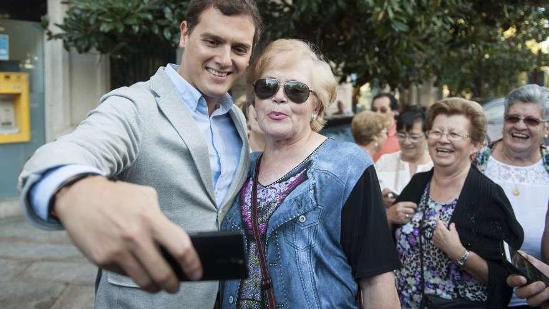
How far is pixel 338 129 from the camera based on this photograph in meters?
6.10

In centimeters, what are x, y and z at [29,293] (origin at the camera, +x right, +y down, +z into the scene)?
(-231, 131, 476)

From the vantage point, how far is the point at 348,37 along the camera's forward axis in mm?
6594

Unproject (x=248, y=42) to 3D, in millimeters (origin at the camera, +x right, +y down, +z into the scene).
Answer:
(-108, -465, 2104)

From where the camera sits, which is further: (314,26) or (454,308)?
(314,26)

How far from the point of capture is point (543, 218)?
9.46 ft

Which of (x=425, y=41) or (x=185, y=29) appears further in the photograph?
(x=425, y=41)

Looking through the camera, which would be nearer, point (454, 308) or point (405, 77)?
point (454, 308)

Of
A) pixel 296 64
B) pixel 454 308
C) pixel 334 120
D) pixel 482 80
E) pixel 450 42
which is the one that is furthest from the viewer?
pixel 482 80

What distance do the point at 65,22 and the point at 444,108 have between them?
5.51 meters

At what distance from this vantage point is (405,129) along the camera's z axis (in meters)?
4.11

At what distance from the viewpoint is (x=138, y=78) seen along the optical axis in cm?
829

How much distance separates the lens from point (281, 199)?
1.94 meters

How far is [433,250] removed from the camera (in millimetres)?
2699

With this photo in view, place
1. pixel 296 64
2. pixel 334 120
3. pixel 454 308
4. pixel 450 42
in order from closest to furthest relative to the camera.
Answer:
pixel 296 64, pixel 454 308, pixel 334 120, pixel 450 42

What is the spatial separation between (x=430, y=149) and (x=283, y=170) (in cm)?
121

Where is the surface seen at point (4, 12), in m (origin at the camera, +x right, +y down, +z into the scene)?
(-3.97, -2.08, 7.41)

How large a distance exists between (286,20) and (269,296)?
459cm

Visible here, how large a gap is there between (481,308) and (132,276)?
2254 millimetres

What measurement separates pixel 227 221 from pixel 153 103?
0.56m

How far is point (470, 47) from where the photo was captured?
24.5 ft

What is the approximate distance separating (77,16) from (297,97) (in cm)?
544

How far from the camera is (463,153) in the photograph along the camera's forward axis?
9.14 ft
